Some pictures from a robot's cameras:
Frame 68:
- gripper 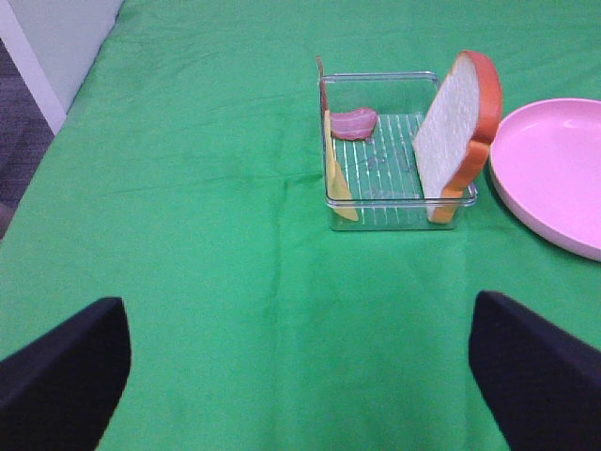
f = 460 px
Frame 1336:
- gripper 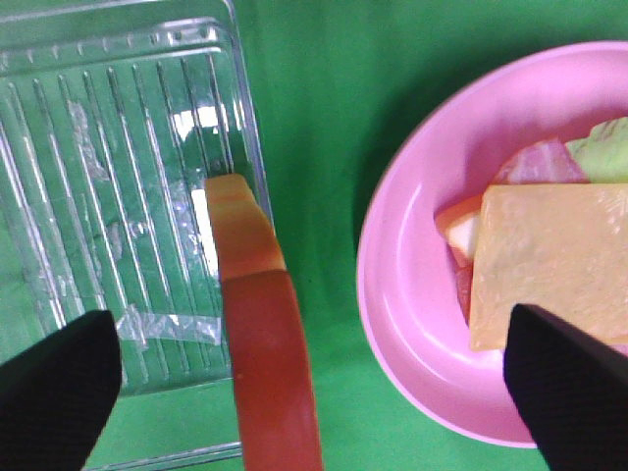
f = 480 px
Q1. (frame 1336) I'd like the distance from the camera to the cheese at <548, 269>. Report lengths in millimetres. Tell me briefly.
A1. 226 millimetres or so.

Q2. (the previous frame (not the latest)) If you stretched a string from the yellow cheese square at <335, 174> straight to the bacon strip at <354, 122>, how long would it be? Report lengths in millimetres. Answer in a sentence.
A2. I'd say 135 millimetres.

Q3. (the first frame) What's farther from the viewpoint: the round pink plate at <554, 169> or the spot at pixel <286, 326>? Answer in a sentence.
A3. The round pink plate at <554, 169> is more distant.

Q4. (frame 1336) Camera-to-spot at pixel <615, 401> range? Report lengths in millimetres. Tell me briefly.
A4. 83 millimetres from the camera.

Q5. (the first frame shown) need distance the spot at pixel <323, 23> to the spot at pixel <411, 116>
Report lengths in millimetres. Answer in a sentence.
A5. The distance is about 235 millimetres.

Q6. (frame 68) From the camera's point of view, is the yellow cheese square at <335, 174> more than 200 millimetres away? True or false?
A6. True

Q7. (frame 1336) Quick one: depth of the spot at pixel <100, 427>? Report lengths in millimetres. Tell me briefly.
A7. About 110 millimetres.

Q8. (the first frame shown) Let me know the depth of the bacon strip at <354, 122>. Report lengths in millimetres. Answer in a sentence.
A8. Its depth is about 535 millimetres.

